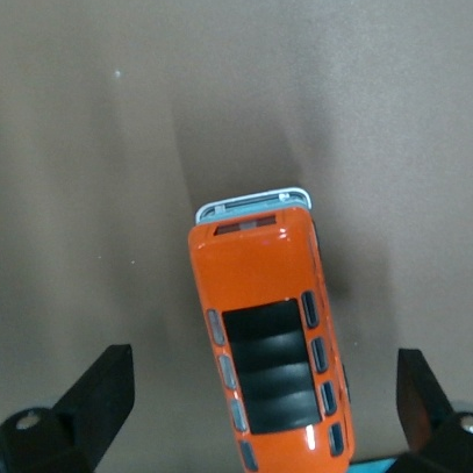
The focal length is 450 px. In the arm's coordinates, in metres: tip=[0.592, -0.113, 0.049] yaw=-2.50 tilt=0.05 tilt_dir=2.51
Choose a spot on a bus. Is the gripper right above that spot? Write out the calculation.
Bus: pixel (267, 337)
Where the gripper would land: (269, 359)
Offset right in the image ≈ 0.000 m
Offset up in the image ≈ 0.011 m
Image right, in the arm's axes = (cos(yaw), sin(yaw)) = (cos(-2.50), sin(-2.50)) = (-0.801, -0.598)
Image up, in the arm's axes = (-sin(yaw), cos(yaw)) = (0.598, -0.801)
Move = offset right × image right + offset up × image up = 0.000 × (-0.801, -0.598) + 0.011 × (0.598, -0.801) = (0.007, -0.009) m
New position = tip + move = (0.592, -0.113) + (0.007, -0.009) = (0.599, -0.122) m
Length of the move = √(0.007² + (-0.009)²) = 0.011 m
Lined up (within 0.02 m)? 0.011 < 0.02, so yes
